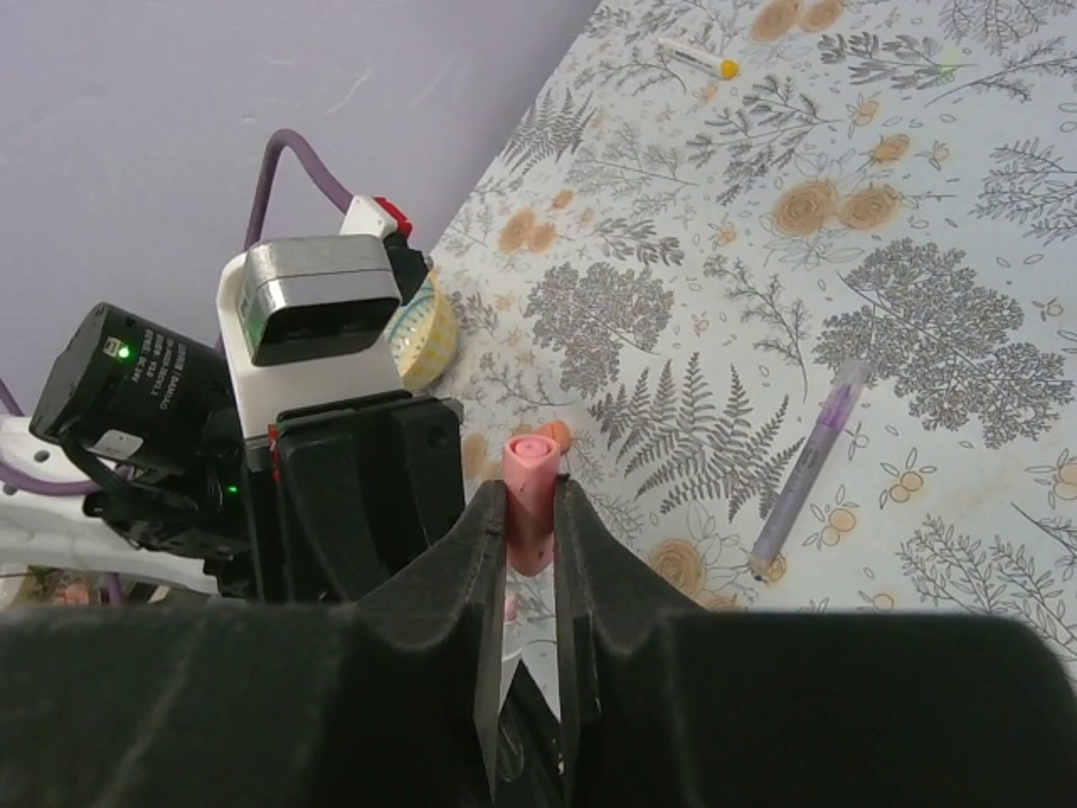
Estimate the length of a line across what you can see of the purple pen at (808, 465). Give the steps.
Real span ≈ 12.3 cm
Edge pixels: (756, 573), (860, 360)
Span in pixels = √((860 − 756)² + (573 − 360)²) = 237 px
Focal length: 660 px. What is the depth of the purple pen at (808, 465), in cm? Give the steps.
Depth = focal length × real span / span in pixels = 660 × 12.3 / 237 = 34.3 cm
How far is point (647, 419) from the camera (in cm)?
43.1
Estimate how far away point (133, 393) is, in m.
0.246
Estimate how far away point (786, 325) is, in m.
0.387
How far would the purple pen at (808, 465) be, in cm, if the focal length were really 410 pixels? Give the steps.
Depth = focal length × real span / span in pixels = 410 × 12.3 / 237 = 21.3 cm
